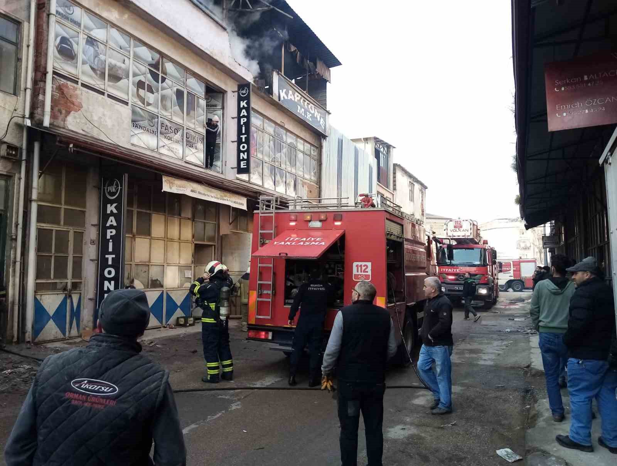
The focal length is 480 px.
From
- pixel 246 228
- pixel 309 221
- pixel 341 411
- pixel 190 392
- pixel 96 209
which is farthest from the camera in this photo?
pixel 246 228

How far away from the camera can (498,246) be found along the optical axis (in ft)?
149

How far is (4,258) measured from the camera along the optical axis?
351 inches

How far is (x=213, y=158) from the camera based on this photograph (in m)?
15.0

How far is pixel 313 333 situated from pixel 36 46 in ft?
26.1

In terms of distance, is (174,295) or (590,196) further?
(174,295)

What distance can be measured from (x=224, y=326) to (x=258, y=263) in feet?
4.37

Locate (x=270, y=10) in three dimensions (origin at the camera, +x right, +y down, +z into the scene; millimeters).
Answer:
(-1504, -8811, 18828)

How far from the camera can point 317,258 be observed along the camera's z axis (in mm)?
7453

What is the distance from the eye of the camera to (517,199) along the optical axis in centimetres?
2053

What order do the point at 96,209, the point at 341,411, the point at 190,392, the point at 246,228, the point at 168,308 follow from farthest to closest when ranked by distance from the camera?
the point at 246,228
the point at 168,308
the point at 96,209
the point at 190,392
the point at 341,411

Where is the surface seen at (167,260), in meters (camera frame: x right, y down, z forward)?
(-3.97, 0.78, 13.37)

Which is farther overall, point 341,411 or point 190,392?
point 190,392

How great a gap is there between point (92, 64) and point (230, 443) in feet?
30.8

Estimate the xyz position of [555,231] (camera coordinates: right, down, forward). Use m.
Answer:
(13.03, -0.10, 25.08)

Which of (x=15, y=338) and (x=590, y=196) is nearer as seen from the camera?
(x=15, y=338)

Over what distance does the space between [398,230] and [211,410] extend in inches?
182

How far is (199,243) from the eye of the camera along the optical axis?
48.3ft

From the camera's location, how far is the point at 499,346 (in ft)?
37.0

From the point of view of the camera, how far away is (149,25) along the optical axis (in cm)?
1262

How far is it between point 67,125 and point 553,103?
29.8 feet

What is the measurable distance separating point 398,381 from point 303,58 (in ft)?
58.4

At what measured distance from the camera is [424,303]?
10883mm
